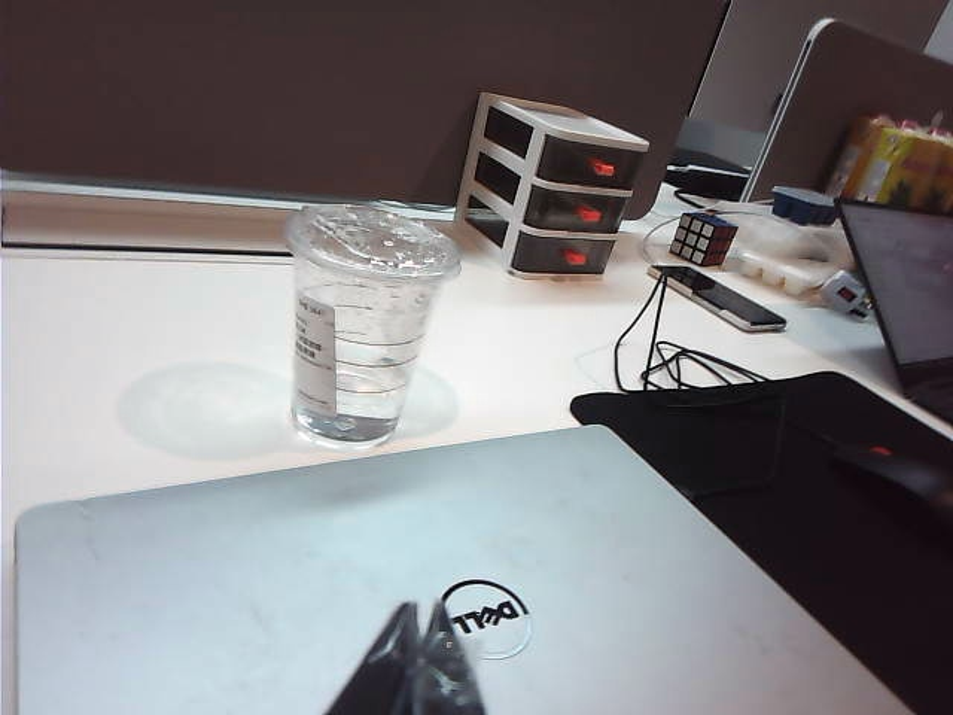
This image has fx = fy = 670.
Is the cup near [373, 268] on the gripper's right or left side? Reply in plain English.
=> Hmm, left.
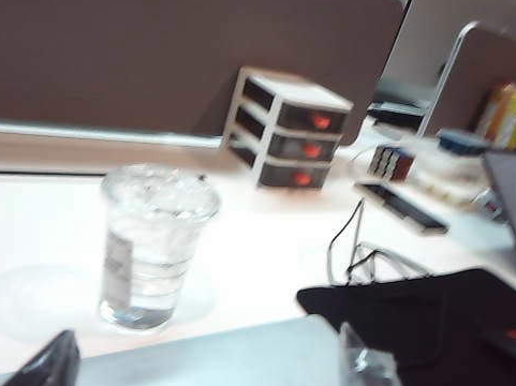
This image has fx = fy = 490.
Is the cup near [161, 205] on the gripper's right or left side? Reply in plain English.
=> Hmm, left.
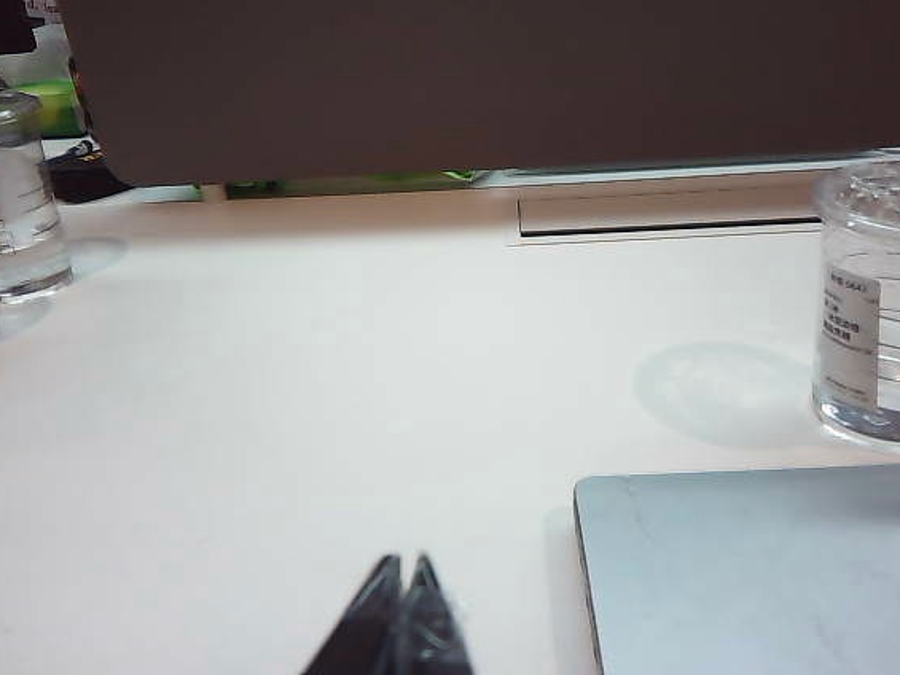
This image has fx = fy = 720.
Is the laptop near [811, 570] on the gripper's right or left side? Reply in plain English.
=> Hmm, right.
